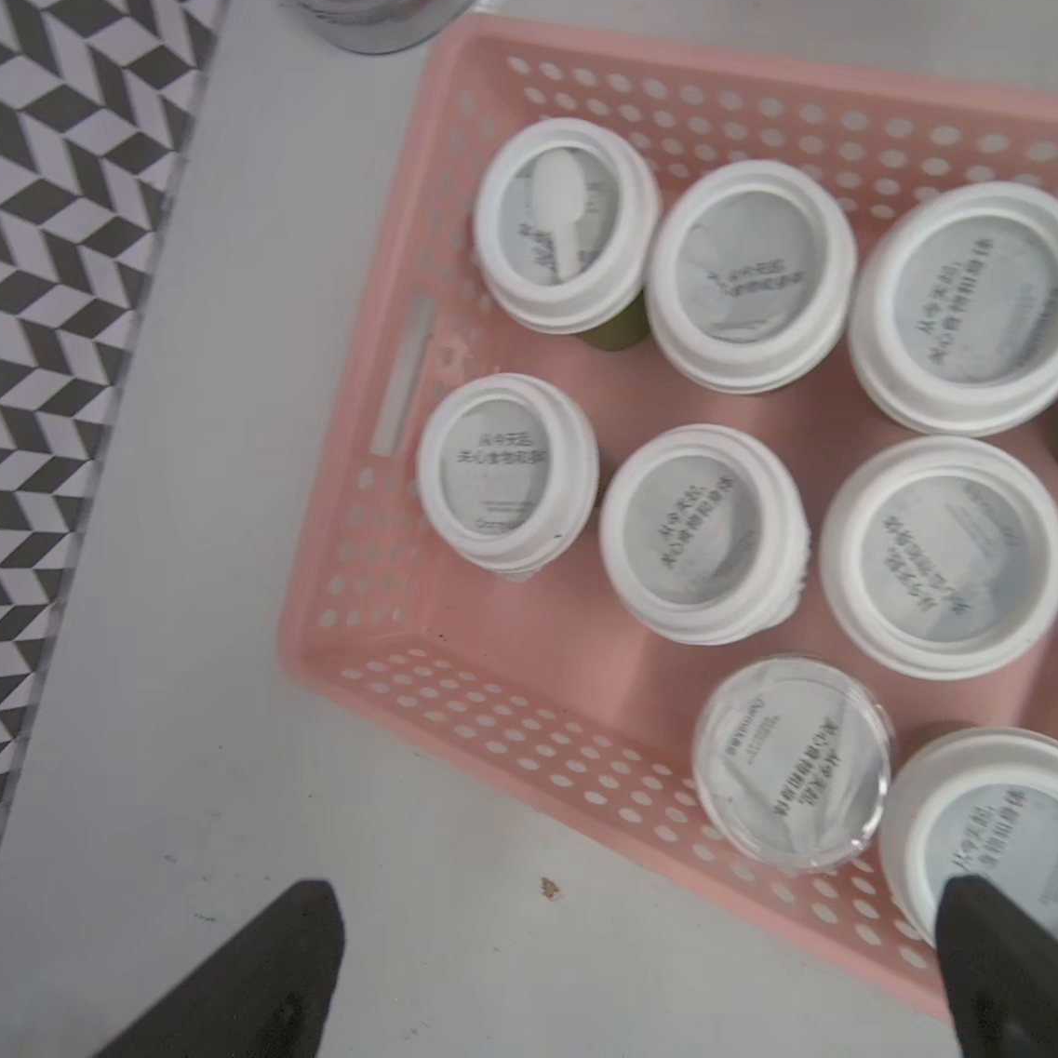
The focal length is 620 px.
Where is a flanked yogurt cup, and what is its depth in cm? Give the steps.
Pixel: (507, 450)
Edges: (456, 551), (559, 389)
Size in pixels = √((559 - 456)² + (551 - 389)²) = 192 px
Real size ≈ 7.1 cm
Depth = focal length × real size / size in pixels = 620 × 7.1 / 192 = 22.9 cm
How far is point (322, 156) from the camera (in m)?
0.363
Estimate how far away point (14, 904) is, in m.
0.426
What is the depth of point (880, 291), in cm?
20.3
